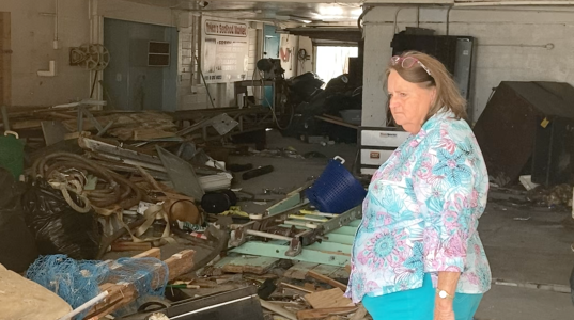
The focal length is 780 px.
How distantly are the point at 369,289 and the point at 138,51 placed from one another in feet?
30.9

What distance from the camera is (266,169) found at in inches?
422

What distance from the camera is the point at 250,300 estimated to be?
12.0 feet

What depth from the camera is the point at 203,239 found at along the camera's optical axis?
263 inches

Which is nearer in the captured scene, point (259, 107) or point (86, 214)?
point (86, 214)

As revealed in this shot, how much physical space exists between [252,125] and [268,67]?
9.96ft

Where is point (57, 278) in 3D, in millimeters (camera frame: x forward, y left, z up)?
(3791, 1124, -582)

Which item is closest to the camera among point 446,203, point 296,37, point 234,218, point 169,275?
point 446,203

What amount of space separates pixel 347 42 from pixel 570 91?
1018cm

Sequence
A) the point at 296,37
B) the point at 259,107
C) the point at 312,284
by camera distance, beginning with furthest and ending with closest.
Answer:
1. the point at 296,37
2. the point at 259,107
3. the point at 312,284

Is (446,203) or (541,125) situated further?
(541,125)

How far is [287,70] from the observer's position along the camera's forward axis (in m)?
20.5

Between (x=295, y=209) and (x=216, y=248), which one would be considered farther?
(x=295, y=209)

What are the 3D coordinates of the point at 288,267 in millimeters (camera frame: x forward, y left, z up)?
(6064, -5, -826)

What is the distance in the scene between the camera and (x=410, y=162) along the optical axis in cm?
246

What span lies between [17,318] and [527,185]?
800 cm

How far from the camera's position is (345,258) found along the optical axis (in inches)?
237

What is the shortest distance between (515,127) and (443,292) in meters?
7.20

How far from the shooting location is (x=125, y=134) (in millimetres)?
8778

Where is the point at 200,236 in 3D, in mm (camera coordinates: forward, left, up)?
(6740, 751, -658)

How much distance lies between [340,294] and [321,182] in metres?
2.24

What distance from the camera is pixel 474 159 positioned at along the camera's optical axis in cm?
248

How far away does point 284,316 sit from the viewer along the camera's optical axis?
484cm
